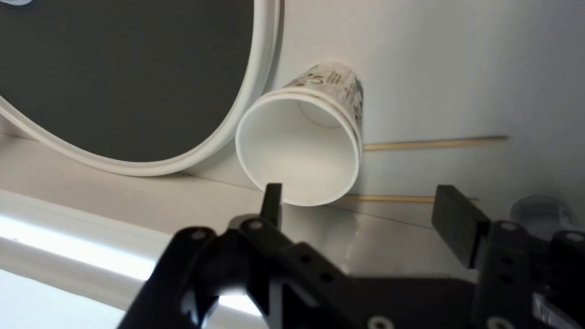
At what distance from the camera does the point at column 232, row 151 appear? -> 40.0 centimeters
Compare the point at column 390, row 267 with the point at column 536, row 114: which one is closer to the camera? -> The point at column 536, row 114
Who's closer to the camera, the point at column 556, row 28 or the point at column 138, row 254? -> The point at column 556, row 28
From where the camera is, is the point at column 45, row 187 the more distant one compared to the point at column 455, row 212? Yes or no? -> Yes
